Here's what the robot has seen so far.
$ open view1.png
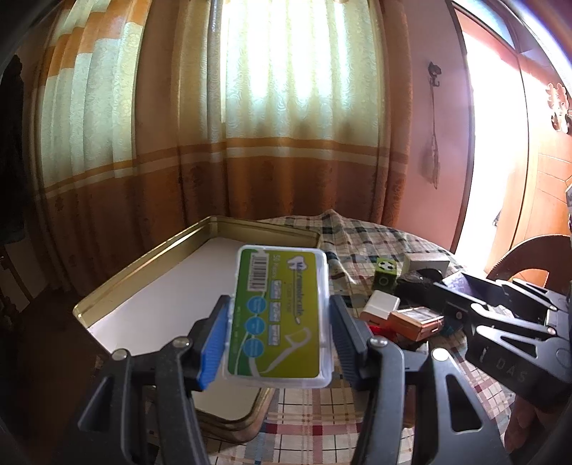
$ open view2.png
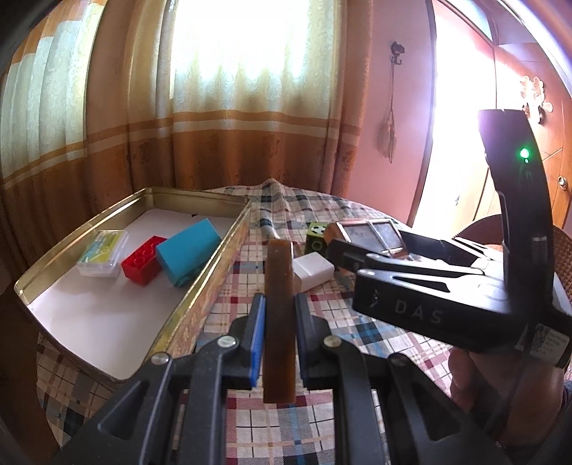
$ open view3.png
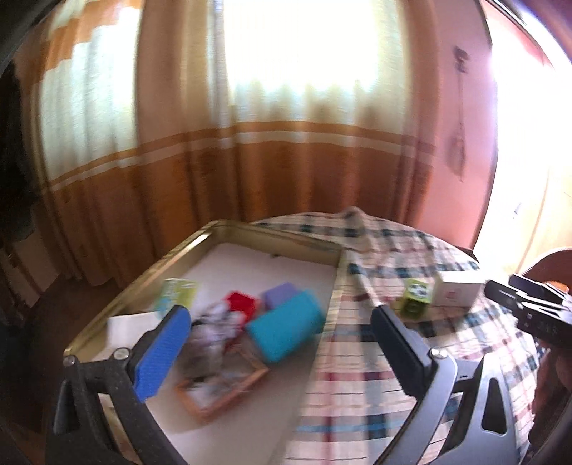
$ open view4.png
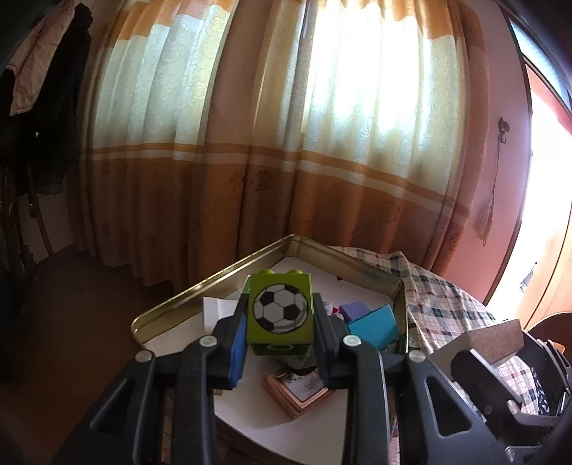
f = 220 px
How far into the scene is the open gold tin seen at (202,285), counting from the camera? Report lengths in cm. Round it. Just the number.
20
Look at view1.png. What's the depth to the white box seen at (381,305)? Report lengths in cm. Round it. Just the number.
22
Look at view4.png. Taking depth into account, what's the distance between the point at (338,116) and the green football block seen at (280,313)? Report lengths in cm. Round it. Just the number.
70
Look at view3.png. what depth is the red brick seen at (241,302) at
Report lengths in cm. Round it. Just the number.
21
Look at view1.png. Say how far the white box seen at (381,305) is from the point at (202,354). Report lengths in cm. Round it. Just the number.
21
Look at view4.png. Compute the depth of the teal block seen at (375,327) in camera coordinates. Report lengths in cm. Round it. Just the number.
18
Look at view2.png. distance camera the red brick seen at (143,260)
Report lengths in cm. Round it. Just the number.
20
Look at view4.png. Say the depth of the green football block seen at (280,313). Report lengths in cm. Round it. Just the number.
10
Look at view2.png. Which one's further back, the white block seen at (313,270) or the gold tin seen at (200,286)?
white block
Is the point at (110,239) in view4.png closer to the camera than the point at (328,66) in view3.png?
No.
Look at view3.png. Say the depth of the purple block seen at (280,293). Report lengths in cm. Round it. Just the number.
23
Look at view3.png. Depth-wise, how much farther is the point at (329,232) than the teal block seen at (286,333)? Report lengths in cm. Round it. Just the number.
22
